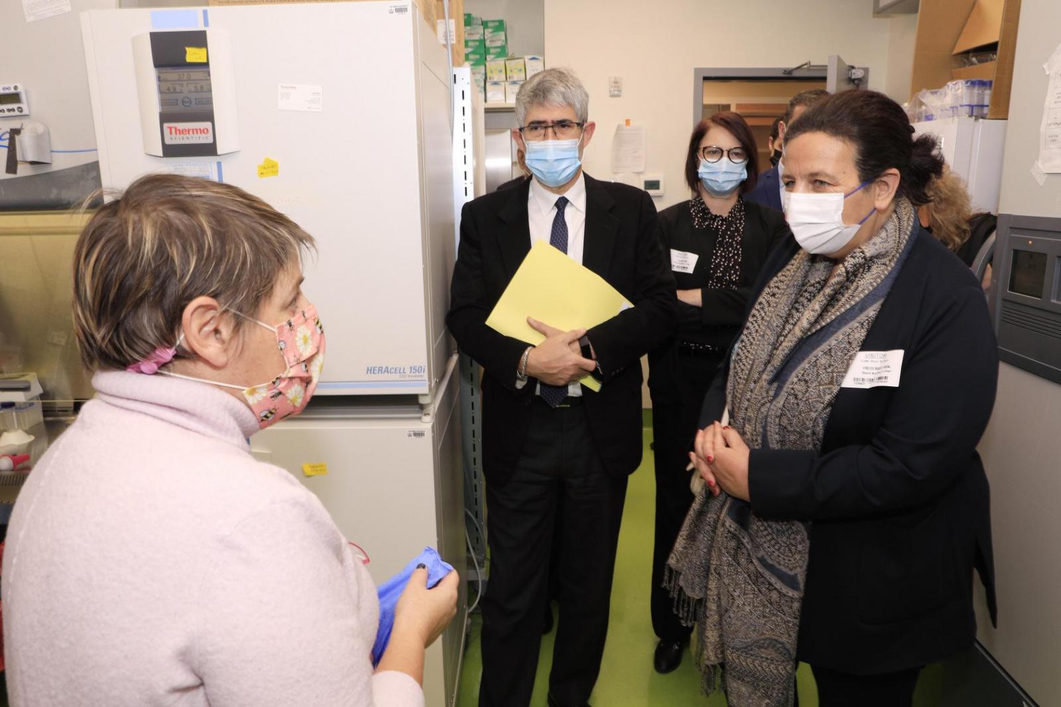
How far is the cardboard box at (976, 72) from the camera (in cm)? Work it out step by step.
Edges: (952, 70), (995, 72)
True span: about 17.2 cm
Span in the image = sqrt((995 - 952)^2 + (72 - 70)^2) = 43 px
Focal length: about 680 px
Distance = focal length * true span / span in the image = 680 * 17.2 / 43 = 272.0 cm
